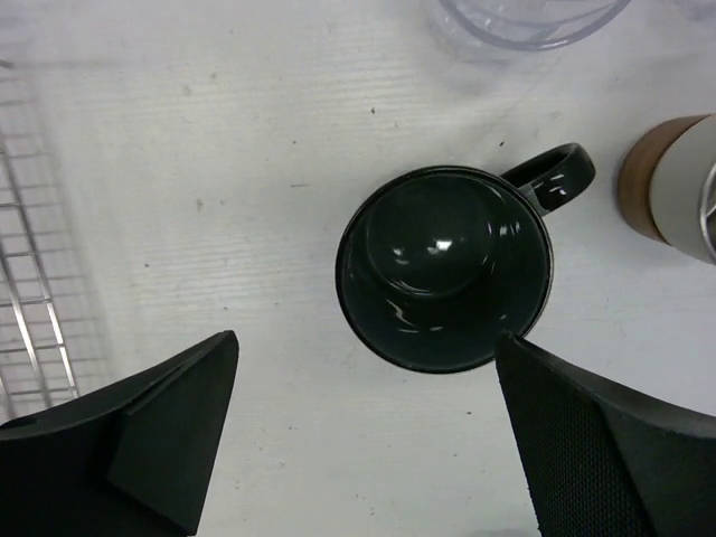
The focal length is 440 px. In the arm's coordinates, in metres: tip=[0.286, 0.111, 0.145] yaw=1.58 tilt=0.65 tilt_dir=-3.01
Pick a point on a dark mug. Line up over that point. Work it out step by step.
Dark mug: at (443, 263)
Spot straight below the gripper: (382, 261)
Offset right in the picture ≈ 0.035 m
Offset up in the picture ≈ 0.000 m
Picture right, in the arm's axes = (cos(yaw), sin(yaw)) = (cos(1.58), sin(1.58)) = (-0.009, 1.000)
Picture up, in the arm's axes = (-sin(yaw), cos(yaw)) = (-1.000, -0.009)
Move = offset right · picture right + offset up · picture up = 0.035 · (-0.009, 1.000) + 0.000 · (-1.000, -0.009) = (0.000, 0.035) m
New position = tip + move = (0.286, 0.111) + (0.000, 0.035) = (0.286, 0.146) m
Distance to move = √(0.000² + 0.035²) = 0.035 m
Lined up to begin with (within 0.02 m)? 0.035 ≥ 0.02, so no
